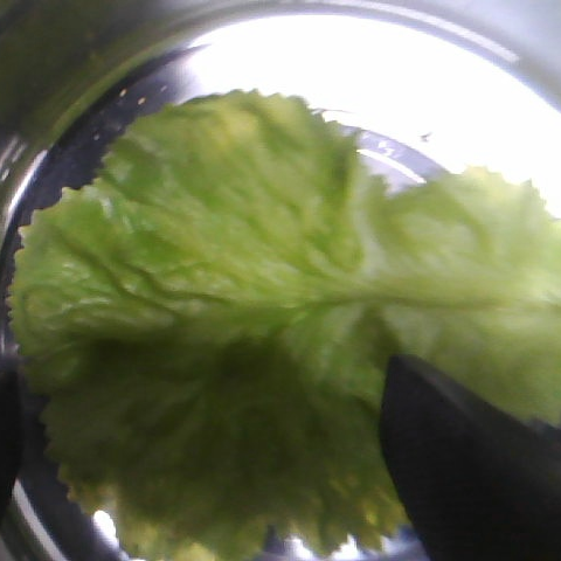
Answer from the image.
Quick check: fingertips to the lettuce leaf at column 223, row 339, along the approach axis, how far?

0.01 m

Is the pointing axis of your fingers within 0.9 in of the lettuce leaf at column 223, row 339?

yep

